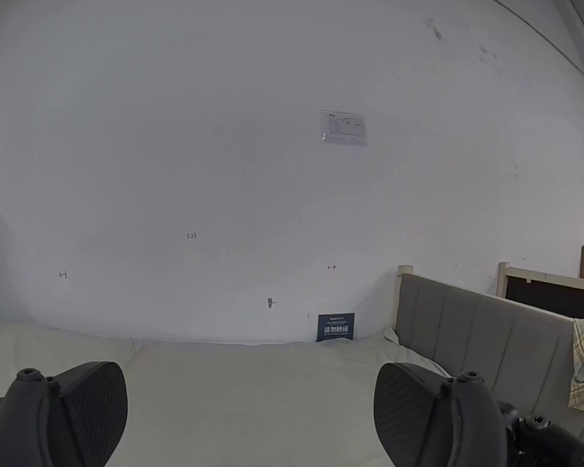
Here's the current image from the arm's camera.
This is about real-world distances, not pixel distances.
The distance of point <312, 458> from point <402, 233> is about 1073 millimeters.
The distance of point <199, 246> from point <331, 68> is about 1062 millimeters.
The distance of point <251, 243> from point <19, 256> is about 1191 millimeters.
